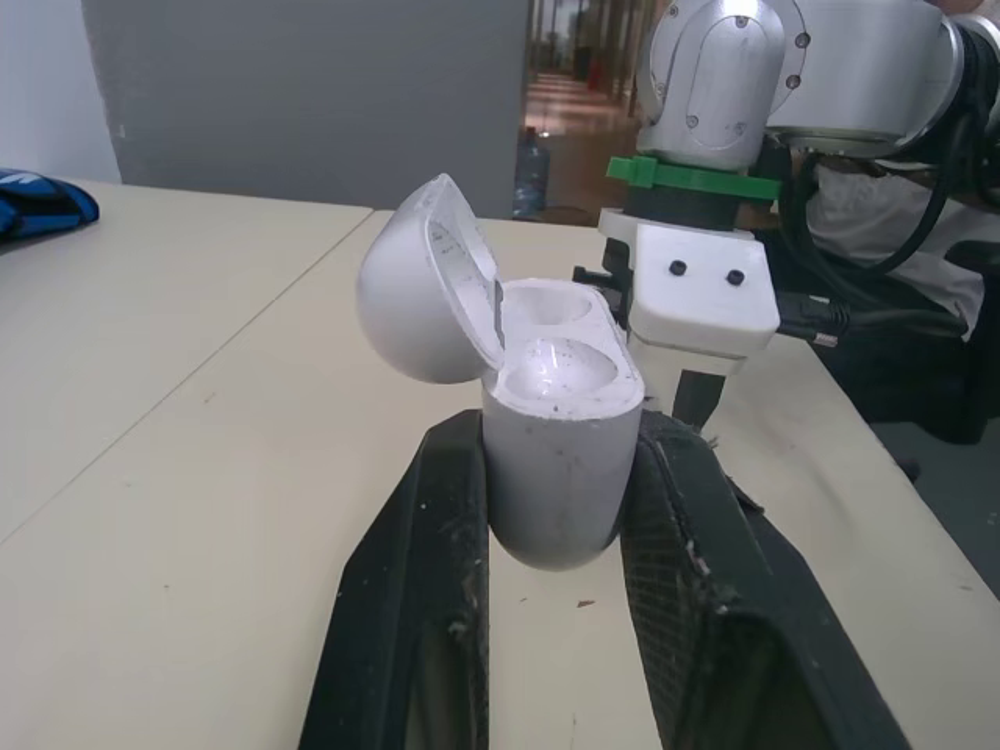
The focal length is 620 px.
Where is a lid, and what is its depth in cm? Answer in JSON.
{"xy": [428, 285], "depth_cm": 7.0}
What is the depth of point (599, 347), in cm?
8.4
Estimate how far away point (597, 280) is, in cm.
27.7
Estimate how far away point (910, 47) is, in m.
0.216
